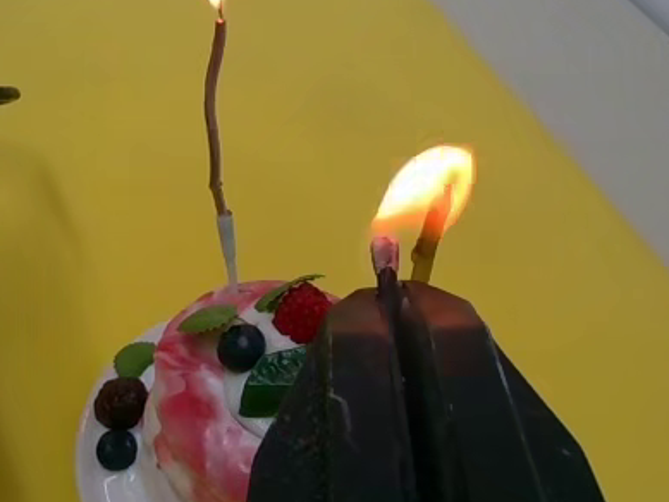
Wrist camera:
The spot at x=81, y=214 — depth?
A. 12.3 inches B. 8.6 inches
A
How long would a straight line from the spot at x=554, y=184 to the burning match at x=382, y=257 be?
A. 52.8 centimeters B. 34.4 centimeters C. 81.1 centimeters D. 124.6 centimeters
B
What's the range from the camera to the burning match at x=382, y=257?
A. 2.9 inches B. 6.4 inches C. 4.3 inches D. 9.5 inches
C
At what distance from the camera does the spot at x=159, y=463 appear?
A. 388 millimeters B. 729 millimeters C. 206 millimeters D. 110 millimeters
C
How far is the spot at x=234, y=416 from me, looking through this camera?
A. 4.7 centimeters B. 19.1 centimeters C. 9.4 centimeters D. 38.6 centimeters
B
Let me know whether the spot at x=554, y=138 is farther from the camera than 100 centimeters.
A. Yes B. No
B
